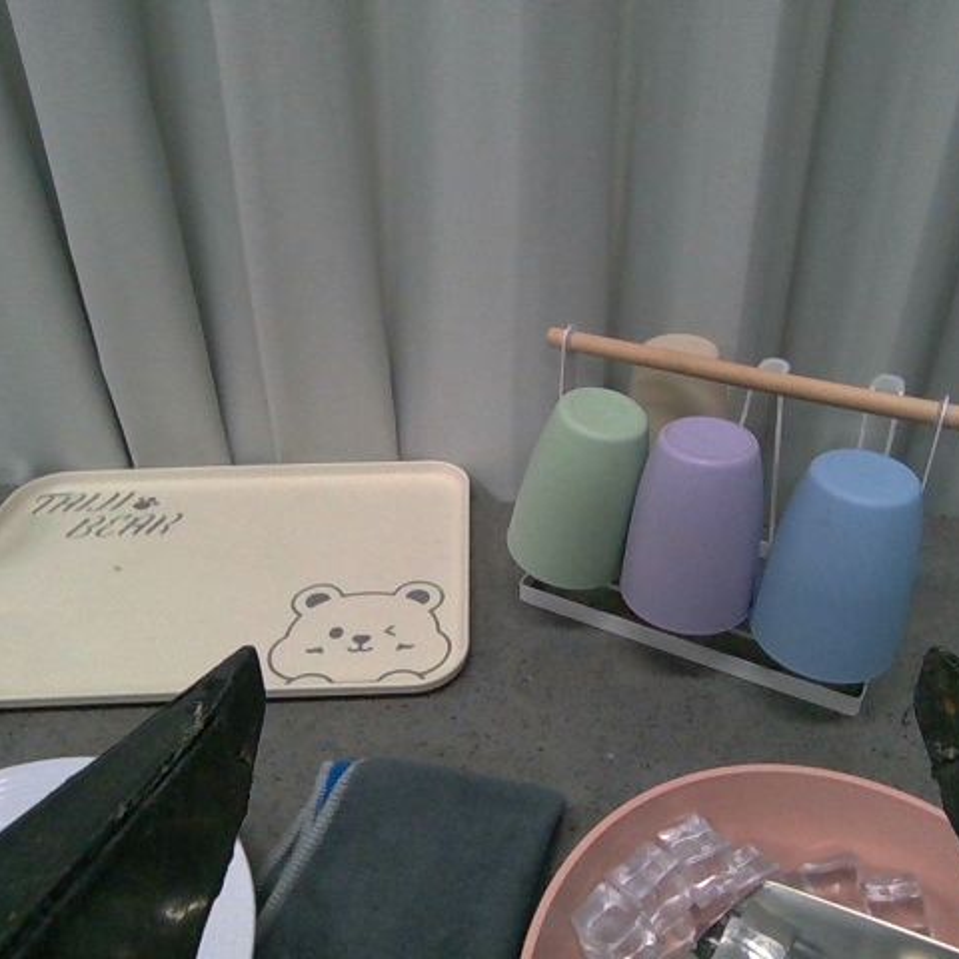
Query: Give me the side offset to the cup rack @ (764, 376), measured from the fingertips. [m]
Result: For the cup rack @ (764, 376): 0.141 m to the right.
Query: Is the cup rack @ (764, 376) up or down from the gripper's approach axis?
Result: To aim directly at the cup rack @ (764, 376), the end effector must shift, in its own frame, down.
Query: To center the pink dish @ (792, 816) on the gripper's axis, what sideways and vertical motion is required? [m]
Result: In the gripper's own frame, pointing the fingers straight at the pink dish @ (792, 816) calls for a shift of 0.107 m to the right and 0.205 m down.
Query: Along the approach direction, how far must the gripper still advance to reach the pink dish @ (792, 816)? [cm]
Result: Around 13.6 cm forward.
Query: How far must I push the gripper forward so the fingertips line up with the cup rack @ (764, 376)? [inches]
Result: Roughly 14.3 in ahead of the tips.
